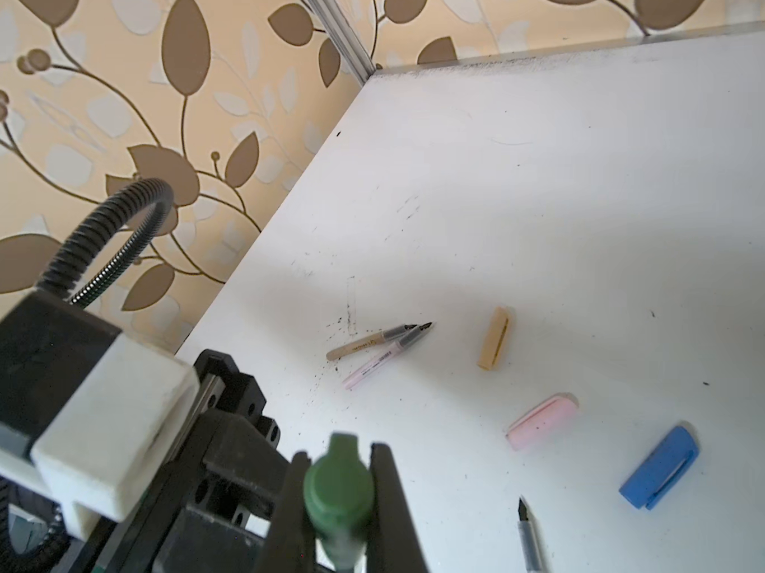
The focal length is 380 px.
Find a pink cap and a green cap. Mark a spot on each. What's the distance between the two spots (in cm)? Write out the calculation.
Pink cap: pixel (559, 408), depth ≈ 29.5 cm
Green cap: pixel (339, 482), depth ≈ 7.0 cm
Difference in the image plane ≈ 18.8 cm
Depth difference = 29.5 − 7.0 = 22.5 cm
Total distance = √(difference in the image plane² + depth difference²) = √(18.8² + 22.5²) = 29.3 cm
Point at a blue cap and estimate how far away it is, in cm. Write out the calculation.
Pixel: (667, 464)
Opposite edges: (631, 504), (691, 435)
Span in the image = √((691 − 631)² + (504 − 435)²) = 91 px
Physical span ≈ 5.7 cm
Distance from the camera = focal length × physical span / span in the image = 380 × 5.7 / 91 = 23.8 cm
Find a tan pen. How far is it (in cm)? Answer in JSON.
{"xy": [387, 335], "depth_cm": 43.0}
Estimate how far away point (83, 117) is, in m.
0.591
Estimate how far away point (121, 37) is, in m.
0.593
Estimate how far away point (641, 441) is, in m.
0.264
